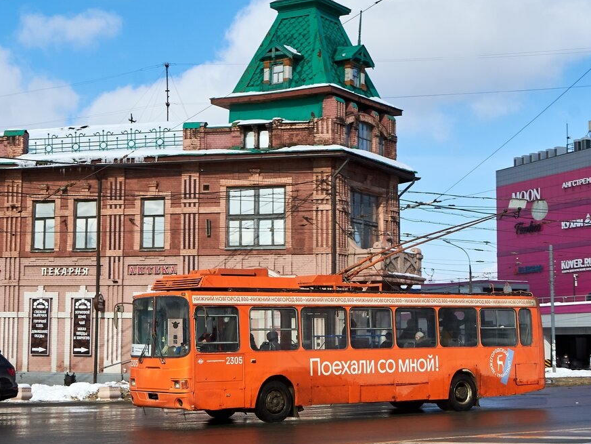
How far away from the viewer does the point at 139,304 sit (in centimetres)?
2021

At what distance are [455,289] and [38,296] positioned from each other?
41.7 m

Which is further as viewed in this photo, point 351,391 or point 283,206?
point 283,206

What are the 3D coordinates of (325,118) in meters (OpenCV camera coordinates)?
(1.27, -4.31, 38.78)

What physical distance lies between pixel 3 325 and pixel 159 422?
22.7 metres

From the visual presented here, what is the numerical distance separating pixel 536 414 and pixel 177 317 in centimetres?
855

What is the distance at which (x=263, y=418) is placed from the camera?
1998 centimetres

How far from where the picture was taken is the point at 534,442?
15146mm

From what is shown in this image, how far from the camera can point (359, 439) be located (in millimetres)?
16083

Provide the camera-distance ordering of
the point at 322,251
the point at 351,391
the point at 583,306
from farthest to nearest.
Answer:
1. the point at 583,306
2. the point at 322,251
3. the point at 351,391

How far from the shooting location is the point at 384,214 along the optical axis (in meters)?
42.0

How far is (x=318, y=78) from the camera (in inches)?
1613

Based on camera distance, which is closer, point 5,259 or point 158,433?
point 158,433

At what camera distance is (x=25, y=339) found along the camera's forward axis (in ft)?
134

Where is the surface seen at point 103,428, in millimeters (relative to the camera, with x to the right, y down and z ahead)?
(-3869, 4140, 18953)

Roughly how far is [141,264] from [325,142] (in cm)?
943

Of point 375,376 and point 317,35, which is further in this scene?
point 317,35

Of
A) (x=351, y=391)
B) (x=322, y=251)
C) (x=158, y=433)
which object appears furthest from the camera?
(x=322, y=251)

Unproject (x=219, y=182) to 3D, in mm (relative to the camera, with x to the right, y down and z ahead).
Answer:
(-3193, -1685, 39392)

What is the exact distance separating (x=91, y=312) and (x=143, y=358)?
20.8 m

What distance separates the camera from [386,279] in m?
36.8

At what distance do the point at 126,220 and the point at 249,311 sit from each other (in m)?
21.3

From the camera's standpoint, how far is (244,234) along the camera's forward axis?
39143mm
